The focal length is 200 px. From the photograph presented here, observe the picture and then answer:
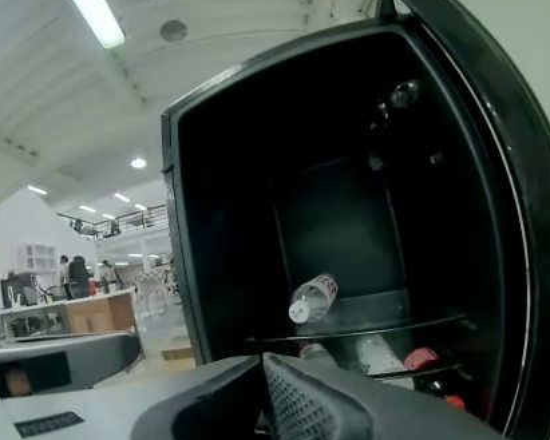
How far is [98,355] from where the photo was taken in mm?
75

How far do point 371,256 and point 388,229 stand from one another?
7.6 centimetres

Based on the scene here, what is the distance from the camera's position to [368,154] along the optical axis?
38.4cm

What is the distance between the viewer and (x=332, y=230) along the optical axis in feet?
1.653

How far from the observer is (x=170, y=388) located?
5.6 centimetres

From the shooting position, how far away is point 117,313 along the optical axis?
1.565 metres

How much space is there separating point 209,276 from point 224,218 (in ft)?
0.353

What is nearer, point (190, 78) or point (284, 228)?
point (284, 228)

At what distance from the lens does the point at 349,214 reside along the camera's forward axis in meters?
0.496

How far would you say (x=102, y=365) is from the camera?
0.243ft

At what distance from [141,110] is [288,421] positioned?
307.9 centimetres

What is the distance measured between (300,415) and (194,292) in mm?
205

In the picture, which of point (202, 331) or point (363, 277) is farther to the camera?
point (363, 277)

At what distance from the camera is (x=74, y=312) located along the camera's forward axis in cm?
141.6

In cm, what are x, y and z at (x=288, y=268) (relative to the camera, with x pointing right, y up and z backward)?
(3.6, -12.6, -52.1)

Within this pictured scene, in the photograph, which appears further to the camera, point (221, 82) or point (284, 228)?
point (284, 228)

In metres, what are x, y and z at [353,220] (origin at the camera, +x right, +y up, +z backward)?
(0.195, 0.003, -0.491)

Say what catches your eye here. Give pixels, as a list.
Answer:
- glass shelf (372, 331)
- clear bottle (315, 300)
